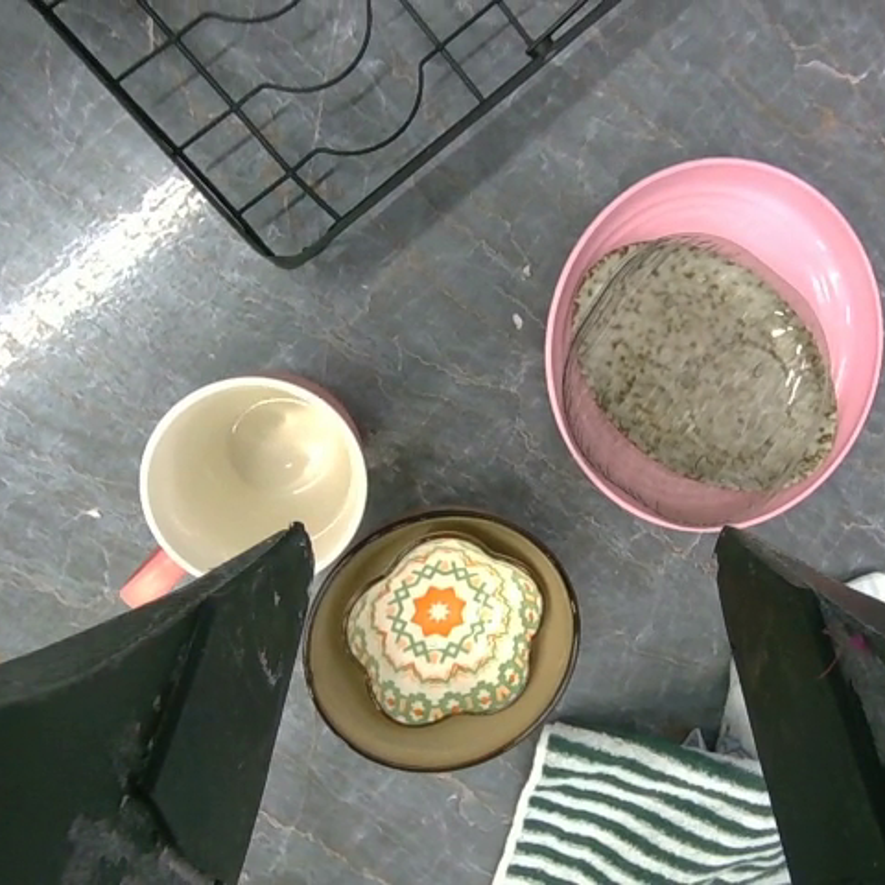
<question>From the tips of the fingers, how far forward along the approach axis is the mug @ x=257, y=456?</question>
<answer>About 152 millimetres.</answer>
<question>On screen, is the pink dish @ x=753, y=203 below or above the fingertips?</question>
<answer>Above.</answer>
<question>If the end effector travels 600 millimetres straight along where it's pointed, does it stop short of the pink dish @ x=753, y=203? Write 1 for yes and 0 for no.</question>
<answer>0</answer>
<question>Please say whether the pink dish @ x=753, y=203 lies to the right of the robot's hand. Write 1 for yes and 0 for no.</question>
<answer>1</answer>
